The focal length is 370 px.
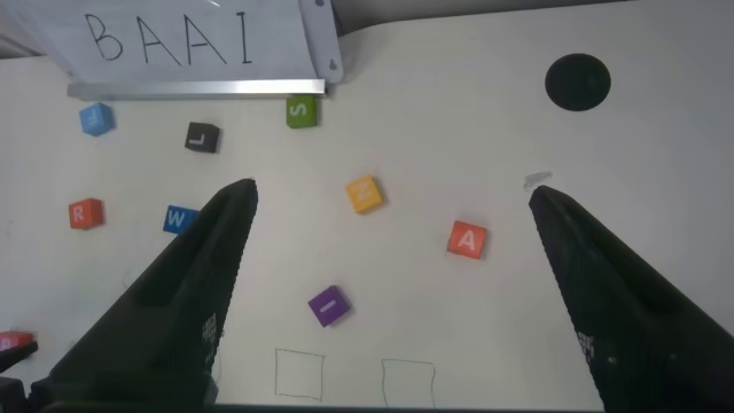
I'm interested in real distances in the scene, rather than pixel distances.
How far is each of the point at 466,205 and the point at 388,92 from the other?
0.476 ft

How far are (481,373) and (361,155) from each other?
242 mm

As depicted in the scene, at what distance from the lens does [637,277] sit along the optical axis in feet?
0.276

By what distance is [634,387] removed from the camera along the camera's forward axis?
0.077m

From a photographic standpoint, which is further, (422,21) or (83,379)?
(422,21)

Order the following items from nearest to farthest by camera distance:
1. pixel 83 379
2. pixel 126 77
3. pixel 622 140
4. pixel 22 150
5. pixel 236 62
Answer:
pixel 83 379
pixel 622 140
pixel 236 62
pixel 126 77
pixel 22 150

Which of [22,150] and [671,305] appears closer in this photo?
[671,305]

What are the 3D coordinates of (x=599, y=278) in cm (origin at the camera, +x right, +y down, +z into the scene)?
(5.7, 1.6, 8.9)

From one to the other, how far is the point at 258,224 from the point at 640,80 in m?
0.406

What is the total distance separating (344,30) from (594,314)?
416 millimetres

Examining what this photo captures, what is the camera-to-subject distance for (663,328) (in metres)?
0.074

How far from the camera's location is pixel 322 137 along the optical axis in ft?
1.320

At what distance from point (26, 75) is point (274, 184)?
0.391 m

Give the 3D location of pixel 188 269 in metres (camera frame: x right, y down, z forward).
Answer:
(-0.042, 0.014, 0.088)

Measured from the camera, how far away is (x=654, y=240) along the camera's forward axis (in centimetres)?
33.3

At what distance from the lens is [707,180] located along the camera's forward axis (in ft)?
1.088

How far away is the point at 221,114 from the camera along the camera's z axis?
42.8cm

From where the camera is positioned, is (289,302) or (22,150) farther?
(22,150)

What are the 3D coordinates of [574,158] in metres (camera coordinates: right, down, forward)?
(0.201, -0.050, 0.354)

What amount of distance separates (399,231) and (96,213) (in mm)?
355

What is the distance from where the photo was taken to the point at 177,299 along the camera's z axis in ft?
0.260

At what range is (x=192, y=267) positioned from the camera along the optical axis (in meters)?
0.088

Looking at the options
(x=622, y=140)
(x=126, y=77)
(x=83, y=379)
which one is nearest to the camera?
(x=83, y=379)
